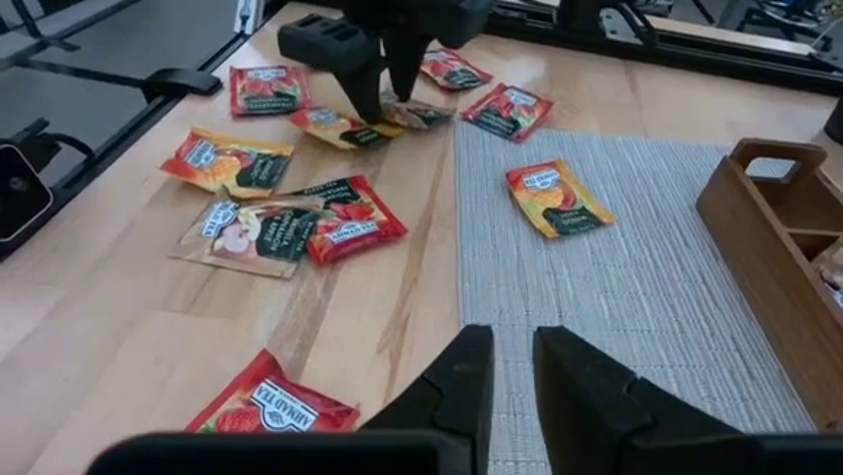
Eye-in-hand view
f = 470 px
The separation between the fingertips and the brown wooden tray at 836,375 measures 24 cm.
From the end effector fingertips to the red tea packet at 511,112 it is 36 cm.
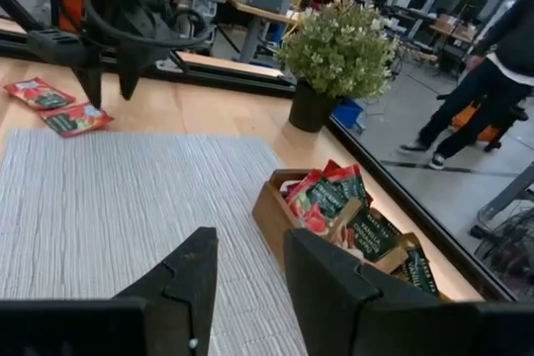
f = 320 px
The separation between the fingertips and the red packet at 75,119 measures 39 cm.
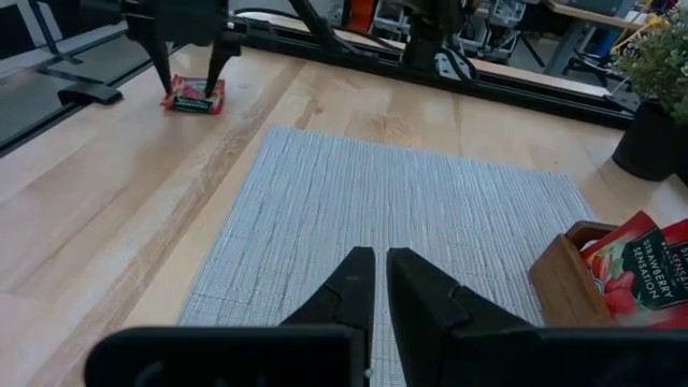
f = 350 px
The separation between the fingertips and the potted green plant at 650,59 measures 43 cm.
